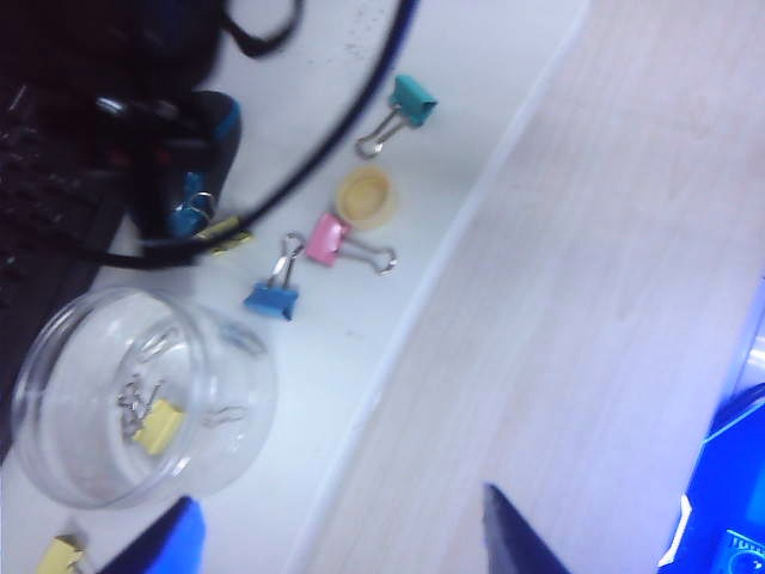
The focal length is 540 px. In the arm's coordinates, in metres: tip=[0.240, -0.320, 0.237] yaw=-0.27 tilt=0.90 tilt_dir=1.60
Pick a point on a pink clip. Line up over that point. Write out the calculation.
Pink clip: pixel (323, 248)
Spot straight below the gripper: (515, 493)
Offset right in the picture ≈ -0.086 m
Offset up in the picture ≈ 0.122 m
Picture right, in the arm's axes = (cos(yaw), sin(yaw)) = (cos(-0.27), sin(-0.27)) = (0.964, -0.267)
Picture up, in the arm's axes = (-sin(yaw), cos(yaw)) = (0.267, 0.964)
Move = offset right × picture right + offset up × picture up = -0.086 × (0.964, -0.267) + 0.122 × (0.267, 0.964) = (-0.050, 0.141) m
Goal = tip + move = (0.240, -0.320) + (-0.050, 0.141) = (0.190, -0.179) m
Distance to move = √((-0.050)² + 0.141²) = 0.150 m
Lined up already (within 0.02 m)? 0.150 ≥ 0.02, so no
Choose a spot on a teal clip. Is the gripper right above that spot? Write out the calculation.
Teal clip: pixel (410, 101)
Spot straight below the gripper: (515, 493)
Offset right in the picture ≈ -0.035 m
Offset up in the picture ≈ 0.200 m
Picture right, in the arm's axes = (cos(yaw), sin(yaw)) = (cos(-0.27), sin(-0.27)) = (0.964, -0.267)
Picture up, in the arm's axes = (-sin(yaw), cos(yaw)) = (0.267, 0.964)
Move = offset right × picture right + offset up × picture up = -0.035 × (0.964, -0.267) + 0.200 × (0.267, 0.964) = (0.020, 0.202) m
Goal = tip + move = (0.240, -0.320) + (0.020, 0.202) = (0.260, -0.118) m
Distance to move = √(0.020² + 0.202²) = 0.203 m
Lined up (within 0.02 m)? 0.203 ≥ 0.02, so no
